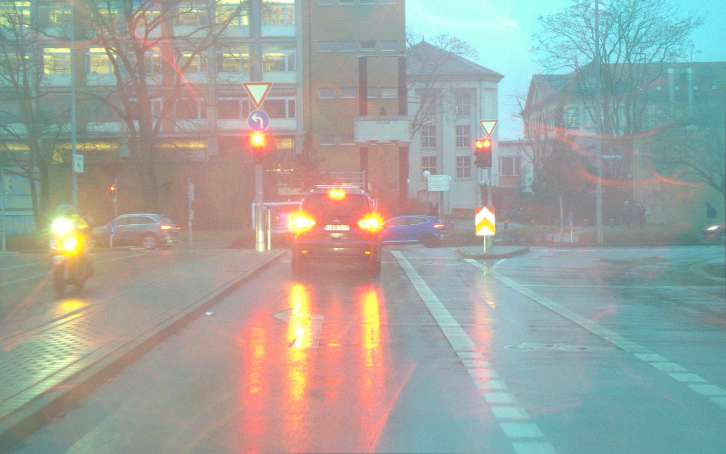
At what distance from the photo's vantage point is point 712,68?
27533mm

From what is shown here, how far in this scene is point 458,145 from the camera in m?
37.8

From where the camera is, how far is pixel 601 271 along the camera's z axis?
112 feet

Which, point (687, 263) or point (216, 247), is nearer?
point (687, 263)

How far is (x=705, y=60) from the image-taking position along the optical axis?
90.2 feet

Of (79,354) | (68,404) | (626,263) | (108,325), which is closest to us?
(68,404)

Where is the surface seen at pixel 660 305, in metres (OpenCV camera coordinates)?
(6.46, 1.79, 27.94)

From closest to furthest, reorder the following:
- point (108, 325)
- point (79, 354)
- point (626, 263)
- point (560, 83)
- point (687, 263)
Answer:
point (79, 354)
point (108, 325)
point (687, 263)
point (626, 263)
point (560, 83)

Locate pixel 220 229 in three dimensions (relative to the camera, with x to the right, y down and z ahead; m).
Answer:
(-3.77, 0.19, 34.91)

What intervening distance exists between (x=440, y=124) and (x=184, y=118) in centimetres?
687

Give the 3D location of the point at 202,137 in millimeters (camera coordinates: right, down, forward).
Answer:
(-4241, -2260, 34810)

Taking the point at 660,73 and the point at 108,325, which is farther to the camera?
the point at 660,73

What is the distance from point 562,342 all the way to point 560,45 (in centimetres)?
870

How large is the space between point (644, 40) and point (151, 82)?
13.4 m

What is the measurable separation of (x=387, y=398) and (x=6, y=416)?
26912 mm

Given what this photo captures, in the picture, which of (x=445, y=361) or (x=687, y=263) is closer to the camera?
(x=687, y=263)

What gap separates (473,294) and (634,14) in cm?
983

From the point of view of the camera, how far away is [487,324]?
34641mm

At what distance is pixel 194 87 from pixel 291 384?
27.4 ft

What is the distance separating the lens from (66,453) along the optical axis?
7773 mm

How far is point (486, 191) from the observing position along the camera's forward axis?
34653mm

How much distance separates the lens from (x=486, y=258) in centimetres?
3466

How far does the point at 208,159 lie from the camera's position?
34.8m
